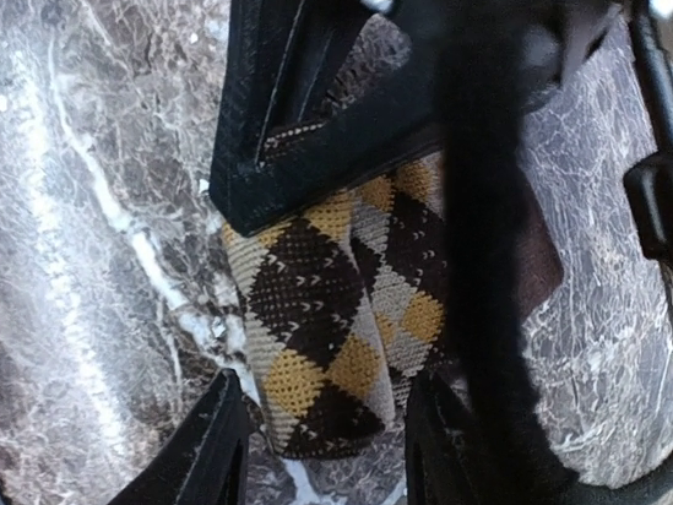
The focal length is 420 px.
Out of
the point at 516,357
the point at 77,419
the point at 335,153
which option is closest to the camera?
the point at 335,153

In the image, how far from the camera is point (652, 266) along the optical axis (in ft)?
0.630

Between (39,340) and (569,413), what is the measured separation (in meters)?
0.213

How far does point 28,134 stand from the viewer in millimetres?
97

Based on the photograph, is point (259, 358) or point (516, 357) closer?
point (259, 358)

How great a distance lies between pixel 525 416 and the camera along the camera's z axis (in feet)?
0.518

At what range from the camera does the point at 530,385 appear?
0.518 feet

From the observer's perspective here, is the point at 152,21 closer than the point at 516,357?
Yes

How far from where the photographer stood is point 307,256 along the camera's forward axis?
9.2 cm

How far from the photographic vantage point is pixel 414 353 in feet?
0.393

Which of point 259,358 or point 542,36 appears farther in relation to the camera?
point 259,358

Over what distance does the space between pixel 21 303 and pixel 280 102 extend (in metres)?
0.092

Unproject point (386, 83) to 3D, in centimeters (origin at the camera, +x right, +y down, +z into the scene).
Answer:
(0.8, -2.7, 6.3)

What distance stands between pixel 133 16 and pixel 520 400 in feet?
0.659

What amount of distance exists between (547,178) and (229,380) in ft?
0.490

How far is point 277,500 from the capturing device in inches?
4.83

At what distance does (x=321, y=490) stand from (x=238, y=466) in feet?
0.227

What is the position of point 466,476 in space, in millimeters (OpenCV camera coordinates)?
(17, 29, 48)

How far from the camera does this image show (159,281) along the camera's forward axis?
0.112 meters

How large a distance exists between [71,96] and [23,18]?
0.036 m

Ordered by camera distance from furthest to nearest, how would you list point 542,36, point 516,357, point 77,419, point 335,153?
point 516,357
point 77,419
point 335,153
point 542,36

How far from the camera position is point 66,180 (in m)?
0.102

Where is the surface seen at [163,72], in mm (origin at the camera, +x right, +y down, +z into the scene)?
(-52, -54, 111)
